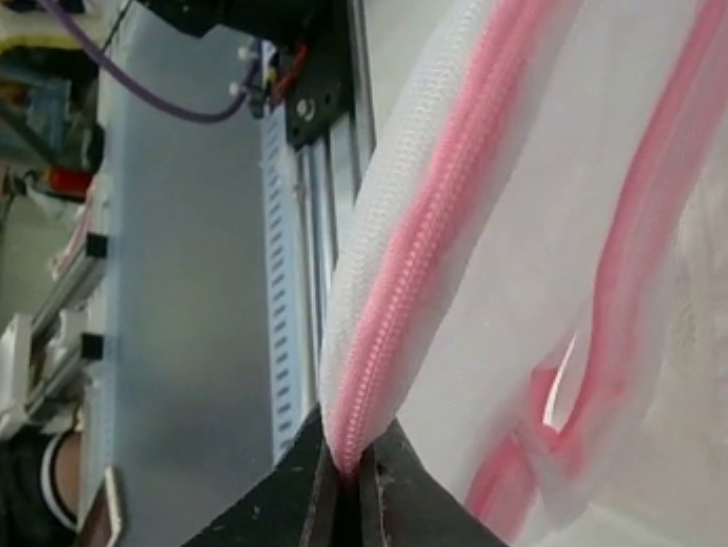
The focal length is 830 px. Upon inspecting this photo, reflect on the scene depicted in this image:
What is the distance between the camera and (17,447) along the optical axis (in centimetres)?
105.6

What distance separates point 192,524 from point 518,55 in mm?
578

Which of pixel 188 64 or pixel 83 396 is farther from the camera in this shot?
pixel 83 396

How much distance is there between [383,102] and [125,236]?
0.486 meters

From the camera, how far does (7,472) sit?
104.1cm

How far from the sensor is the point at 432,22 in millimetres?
449

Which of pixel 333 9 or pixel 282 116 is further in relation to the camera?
pixel 282 116

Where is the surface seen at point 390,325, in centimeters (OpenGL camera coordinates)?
(0.3, -0.6, -10.0)

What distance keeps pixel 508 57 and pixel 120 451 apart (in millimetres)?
755

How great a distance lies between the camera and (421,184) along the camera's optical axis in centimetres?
9.8

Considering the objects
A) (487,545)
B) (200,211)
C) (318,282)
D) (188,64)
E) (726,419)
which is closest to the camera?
(487,545)

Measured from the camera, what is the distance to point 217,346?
62.5cm

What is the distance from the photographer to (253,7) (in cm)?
53.0

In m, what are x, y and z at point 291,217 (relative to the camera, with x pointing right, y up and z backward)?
(-0.048, 0.037, -0.552)

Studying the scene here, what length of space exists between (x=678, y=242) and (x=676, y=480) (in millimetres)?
81

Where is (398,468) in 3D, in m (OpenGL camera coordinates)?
(0.005, -0.026, -0.110)

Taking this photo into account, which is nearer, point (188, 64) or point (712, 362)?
point (712, 362)

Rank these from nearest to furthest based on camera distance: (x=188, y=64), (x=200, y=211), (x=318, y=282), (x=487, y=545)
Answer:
(x=487, y=545) → (x=318, y=282) → (x=200, y=211) → (x=188, y=64)

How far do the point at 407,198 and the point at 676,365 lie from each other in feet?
0.689

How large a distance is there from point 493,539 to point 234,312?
1.744ft

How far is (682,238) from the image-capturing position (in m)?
0.285

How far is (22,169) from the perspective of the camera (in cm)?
379.9

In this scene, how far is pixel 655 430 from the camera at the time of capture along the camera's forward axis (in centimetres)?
28.2
